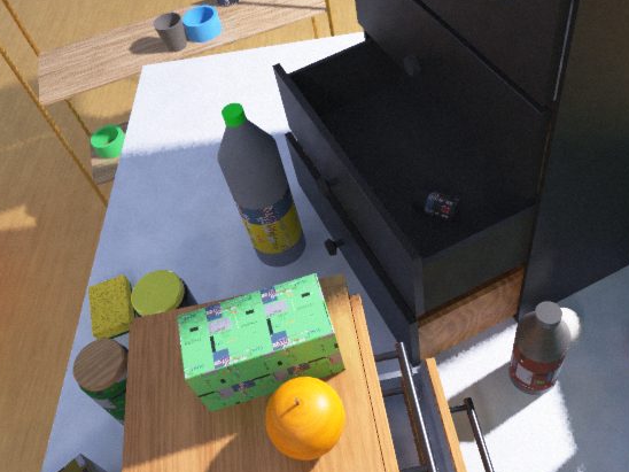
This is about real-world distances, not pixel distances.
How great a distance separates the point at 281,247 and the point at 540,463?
0.483m

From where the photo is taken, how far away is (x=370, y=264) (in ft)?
2.773

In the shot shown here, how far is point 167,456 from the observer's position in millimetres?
562

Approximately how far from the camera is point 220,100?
1325 millimetres

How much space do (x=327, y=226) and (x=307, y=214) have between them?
0.072 metres

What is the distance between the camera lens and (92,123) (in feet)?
8.126

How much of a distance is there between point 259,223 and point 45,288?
1.338 meters

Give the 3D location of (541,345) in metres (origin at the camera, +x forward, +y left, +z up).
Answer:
(0.738, -0.272, -0.131)

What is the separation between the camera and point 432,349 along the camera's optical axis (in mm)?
868

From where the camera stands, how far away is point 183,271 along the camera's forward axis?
106.3cm

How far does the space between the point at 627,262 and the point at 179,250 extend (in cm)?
72.9

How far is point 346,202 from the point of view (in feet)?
2.831

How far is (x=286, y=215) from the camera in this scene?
950 millimetres

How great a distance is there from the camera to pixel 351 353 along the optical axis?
0.592m

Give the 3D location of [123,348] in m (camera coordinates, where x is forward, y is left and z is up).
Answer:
(0.821, 0.256, -0.150)

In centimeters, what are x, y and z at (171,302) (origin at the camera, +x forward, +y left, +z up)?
(85.3, 19.9, -9.3)

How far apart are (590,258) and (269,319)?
1.725ft
